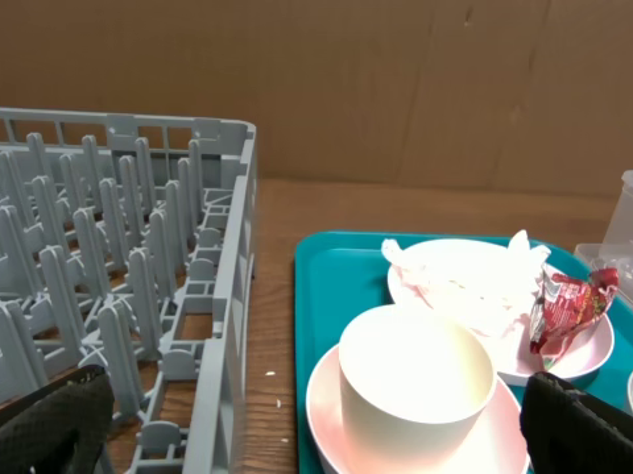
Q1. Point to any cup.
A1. 413,375

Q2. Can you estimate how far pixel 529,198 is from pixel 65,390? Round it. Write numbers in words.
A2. Sixty-six centimetres.

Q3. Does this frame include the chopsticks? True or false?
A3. False.

